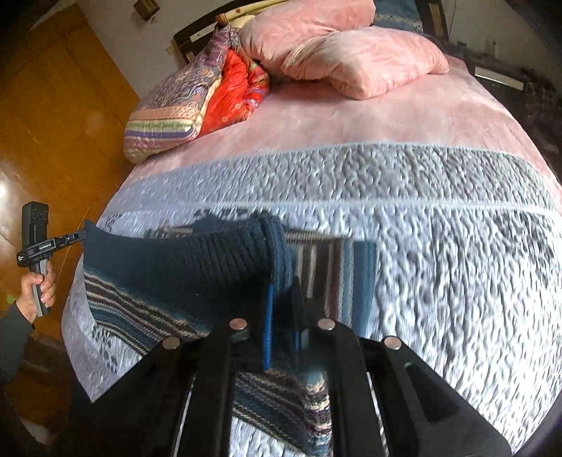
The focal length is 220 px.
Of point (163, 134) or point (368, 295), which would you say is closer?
point (368, 295)

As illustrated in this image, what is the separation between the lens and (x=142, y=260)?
163 millimetres

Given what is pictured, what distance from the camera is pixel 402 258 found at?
0.262m

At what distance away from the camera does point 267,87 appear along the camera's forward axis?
69.8 cm

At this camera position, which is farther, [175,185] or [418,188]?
[175,185]

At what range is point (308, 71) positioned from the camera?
0.550m

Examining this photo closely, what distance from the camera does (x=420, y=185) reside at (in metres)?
0.304

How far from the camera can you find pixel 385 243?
0.281 m

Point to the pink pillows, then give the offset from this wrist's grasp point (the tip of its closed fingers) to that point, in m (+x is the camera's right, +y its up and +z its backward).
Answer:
[362,67], offset (0.200, 0.444, -0.266)

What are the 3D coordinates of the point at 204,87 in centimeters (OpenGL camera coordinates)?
(-25.0, 47.0, -55.9)

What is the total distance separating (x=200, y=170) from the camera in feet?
1.866

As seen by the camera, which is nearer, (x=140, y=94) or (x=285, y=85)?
(x=285, y=85)

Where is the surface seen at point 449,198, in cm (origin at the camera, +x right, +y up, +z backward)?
(27.4, 5.5, -27.3)

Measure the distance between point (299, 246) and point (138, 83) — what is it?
260.4 cm

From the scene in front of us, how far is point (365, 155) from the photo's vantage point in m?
0.382

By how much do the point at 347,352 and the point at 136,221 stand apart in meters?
0.690

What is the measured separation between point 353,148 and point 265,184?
0.197 meters

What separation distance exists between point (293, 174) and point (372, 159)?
161 mm
